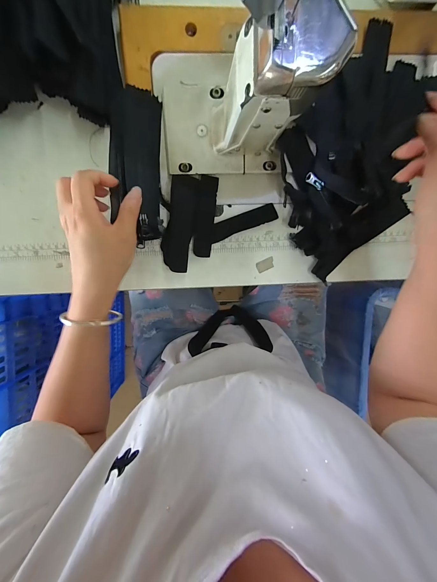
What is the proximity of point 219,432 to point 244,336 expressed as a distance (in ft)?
0.85

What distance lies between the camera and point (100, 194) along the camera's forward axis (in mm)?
301

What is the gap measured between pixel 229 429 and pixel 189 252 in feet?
0.75

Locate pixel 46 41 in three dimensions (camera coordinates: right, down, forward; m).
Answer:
(-0.184, -0.267, 0.268)

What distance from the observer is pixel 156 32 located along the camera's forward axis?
1.009ft

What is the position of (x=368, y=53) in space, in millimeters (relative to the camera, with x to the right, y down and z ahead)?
(192, -303, 320)

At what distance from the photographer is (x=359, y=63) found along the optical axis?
1.047 ft

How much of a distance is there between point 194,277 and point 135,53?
0.29 m

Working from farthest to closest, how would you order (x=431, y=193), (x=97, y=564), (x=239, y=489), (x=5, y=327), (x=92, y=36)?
(x=5, y=327) → (x=92, y=36) → (x=431, y=193) → (x=239, y=489) → (x=97, y=564)

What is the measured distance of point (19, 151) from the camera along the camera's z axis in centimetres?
34.1

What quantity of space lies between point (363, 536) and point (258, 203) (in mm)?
351

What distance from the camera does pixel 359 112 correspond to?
32.3 centimetres

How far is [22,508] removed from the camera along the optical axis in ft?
0.60

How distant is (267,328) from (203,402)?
271 mm

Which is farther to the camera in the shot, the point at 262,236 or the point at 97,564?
the point at 262,236

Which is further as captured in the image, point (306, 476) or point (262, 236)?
point (262, 236)

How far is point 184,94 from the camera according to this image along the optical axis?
319mm

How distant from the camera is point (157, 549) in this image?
160 mm

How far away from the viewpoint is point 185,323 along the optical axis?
21.38 inches

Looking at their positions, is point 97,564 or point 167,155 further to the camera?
point 167,155

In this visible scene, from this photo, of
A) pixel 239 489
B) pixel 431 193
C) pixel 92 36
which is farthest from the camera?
pixel 92 36

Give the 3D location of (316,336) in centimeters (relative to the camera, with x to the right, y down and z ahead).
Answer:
(21.3, 10.0, 54.7)

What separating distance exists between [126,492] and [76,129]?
421mm
